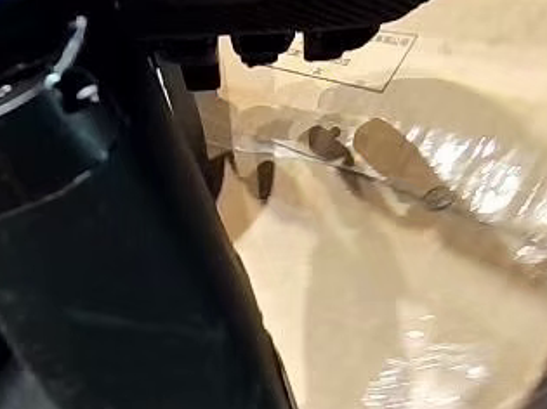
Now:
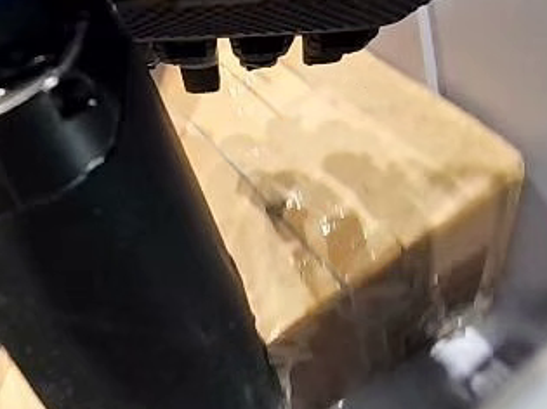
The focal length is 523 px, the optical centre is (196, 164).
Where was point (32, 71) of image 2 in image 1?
on the gripper
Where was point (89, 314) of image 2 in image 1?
on the gripper
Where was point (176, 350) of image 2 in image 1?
on the gripper
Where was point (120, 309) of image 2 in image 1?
on the gripper
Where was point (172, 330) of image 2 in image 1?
on the gripper
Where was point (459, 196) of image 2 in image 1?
out of view
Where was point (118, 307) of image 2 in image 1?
on the gripper
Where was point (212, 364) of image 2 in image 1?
on the gripper
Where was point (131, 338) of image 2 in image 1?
on the gripper
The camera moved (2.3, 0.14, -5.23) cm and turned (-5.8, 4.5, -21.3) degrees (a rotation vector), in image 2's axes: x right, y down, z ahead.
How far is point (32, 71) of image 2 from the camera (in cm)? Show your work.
Same point in image 1: it moves with the camera, so can't triangulate
Depth by eye ≈ 5.4 cm
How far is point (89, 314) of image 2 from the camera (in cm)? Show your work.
Same point in image 1: it moves with the camera, so can't triangulate
Depth by eye ≈ 6.0 cm
